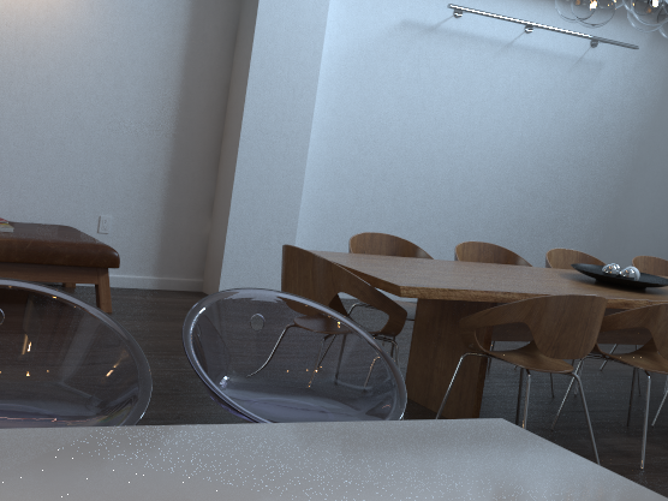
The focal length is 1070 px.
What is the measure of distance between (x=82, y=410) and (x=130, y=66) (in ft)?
19.3

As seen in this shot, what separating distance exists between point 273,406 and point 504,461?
620 mm

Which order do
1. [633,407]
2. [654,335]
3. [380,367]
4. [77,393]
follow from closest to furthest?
1. [77,393]
2. [380,367]
3. [654,335]
4. [633,407]

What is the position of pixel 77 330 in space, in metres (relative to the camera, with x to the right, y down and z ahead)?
(-0.54, 0.17, 2.24)

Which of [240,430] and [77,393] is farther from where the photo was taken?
[77,393]

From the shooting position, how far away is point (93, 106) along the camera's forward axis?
25.0 ft

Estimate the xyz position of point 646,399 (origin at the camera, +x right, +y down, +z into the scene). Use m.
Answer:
(1.54, 0.73, 5.32)

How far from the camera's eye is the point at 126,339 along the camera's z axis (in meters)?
2.21

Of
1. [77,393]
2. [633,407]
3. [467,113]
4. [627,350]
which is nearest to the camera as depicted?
[77,393]

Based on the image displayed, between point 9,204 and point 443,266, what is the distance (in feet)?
10.8

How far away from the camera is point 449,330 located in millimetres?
5663

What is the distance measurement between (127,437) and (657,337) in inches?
156

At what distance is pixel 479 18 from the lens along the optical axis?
9.24m

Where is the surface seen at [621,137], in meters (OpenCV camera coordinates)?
(2.78, -1.10, 10.35)

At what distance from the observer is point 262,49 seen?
790 centimetres

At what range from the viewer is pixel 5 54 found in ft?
23.8

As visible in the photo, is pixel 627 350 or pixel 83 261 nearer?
pixel 83 261

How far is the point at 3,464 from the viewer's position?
160 cm

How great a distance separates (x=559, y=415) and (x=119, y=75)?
400 cm

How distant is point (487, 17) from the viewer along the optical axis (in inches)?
365

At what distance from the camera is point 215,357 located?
246 centimetres

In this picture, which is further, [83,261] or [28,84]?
[28,84]

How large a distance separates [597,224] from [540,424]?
195 inches
